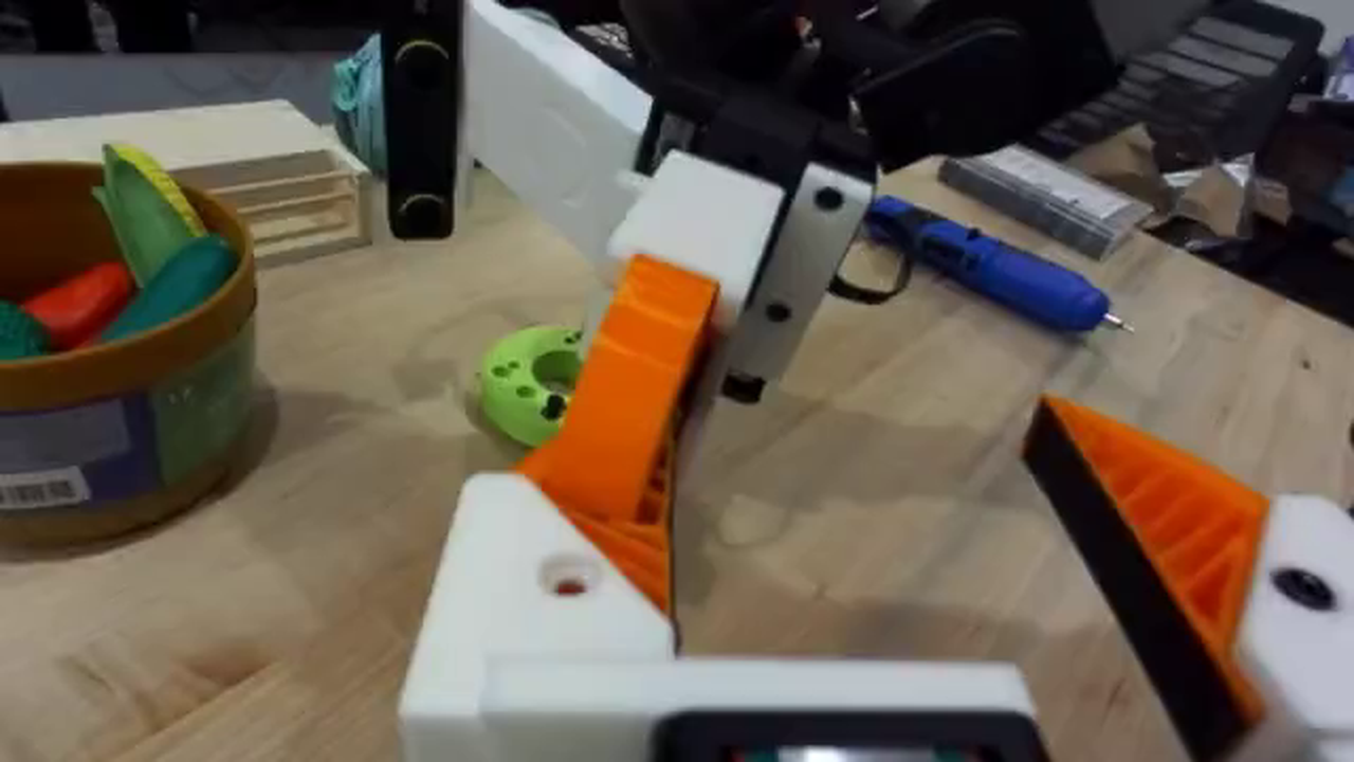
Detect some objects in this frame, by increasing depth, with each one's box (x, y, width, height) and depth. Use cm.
- brown plastic bucket: [0, 163, 256, 381]; 26.5 cm
- dark green toy vegetable: [99, 235, 138, 108]; 28.4 cm
- red toy vegetable: [21, 262, 114, 87]; 31.0 cm
- lime green plastic ring: [480, 326, 102, 121]; 39.6 cm
- teal cloth: [330, 34, 57, 144]; 53.3 cm
- blue electric screwdriver: [865, 197, 269, 135]; 59.0 cm

